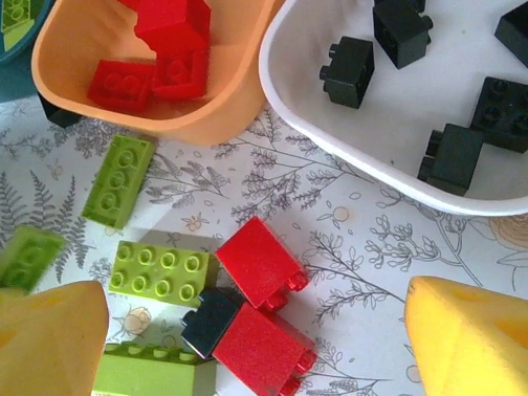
So in this frame, is the gripper off to the left or the right of the small lime brick at pixel (133, 369)?
Answer:
right
fingertips to the right of the lime green brick at pixel (158, 272)?
Answer:
Yes
To be placed on the small lime brick at pixel (133, 369), does the lime green brick at pixel (158, 272) have to go down or up in the frame?
Answer:
down
